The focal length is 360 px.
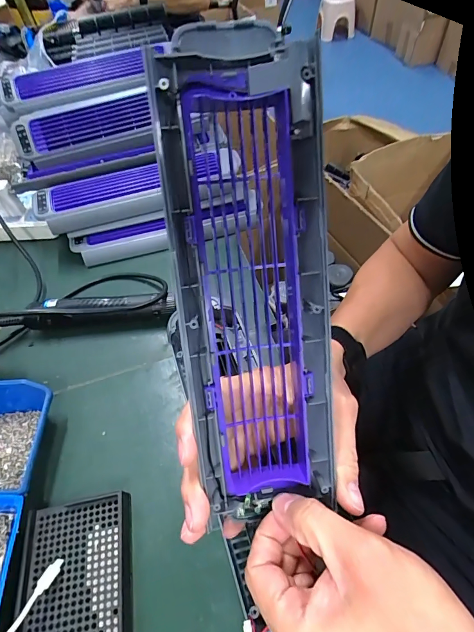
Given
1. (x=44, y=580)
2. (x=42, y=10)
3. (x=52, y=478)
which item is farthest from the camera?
(x=42, y=10)

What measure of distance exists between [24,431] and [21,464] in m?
0.034

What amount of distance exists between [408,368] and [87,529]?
0.443 m

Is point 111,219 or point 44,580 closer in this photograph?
point 44,580

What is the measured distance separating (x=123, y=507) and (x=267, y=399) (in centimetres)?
21.0

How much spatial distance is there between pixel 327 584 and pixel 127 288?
45.4cm

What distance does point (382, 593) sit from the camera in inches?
6.96

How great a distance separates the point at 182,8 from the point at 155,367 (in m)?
1.260

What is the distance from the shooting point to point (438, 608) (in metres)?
0.171

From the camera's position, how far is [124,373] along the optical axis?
1.460ft

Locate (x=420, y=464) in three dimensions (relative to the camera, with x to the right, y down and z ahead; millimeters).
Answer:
(226, 184, 449)

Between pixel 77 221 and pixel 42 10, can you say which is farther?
pixel 42 10

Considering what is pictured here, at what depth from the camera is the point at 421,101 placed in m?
1.029

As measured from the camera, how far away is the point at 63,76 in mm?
617

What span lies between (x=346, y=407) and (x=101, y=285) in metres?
0.417

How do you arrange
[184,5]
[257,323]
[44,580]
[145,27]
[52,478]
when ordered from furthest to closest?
1. [184,5]
2. [145,27]
3. [52,478]
4. [44,580]
5. [257,323]

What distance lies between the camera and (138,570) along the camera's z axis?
1.068 ft

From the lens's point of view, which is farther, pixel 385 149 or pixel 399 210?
pixel 399 210

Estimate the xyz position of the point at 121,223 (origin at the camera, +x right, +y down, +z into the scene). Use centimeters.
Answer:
(-17.6, -14.0, 55.4)

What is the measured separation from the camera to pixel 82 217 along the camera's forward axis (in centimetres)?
53.2

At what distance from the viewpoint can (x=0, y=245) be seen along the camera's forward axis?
1.971 feet

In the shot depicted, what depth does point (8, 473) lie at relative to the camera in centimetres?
37.5

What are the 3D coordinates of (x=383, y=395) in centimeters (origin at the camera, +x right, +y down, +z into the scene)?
(20.7, 11.3, 51.5)
